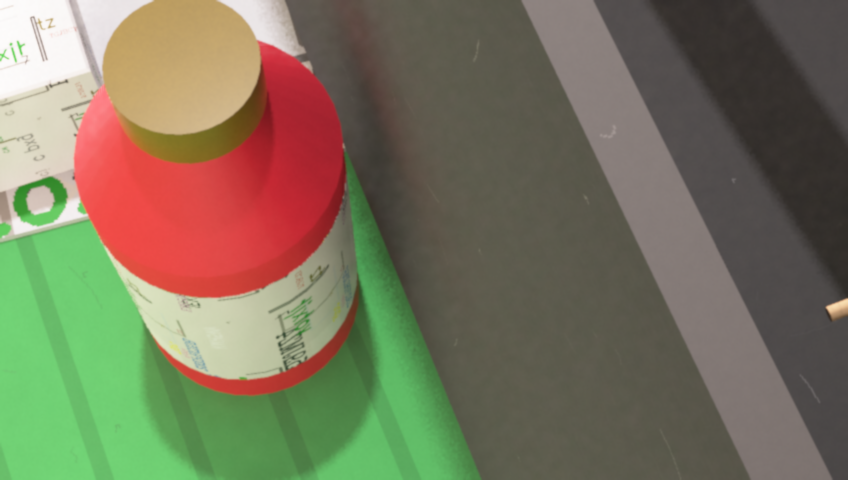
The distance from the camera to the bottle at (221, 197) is 0.30 metres.
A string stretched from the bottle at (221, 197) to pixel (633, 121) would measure 0.14 metres.
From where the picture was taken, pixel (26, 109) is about 0.37 metres away.
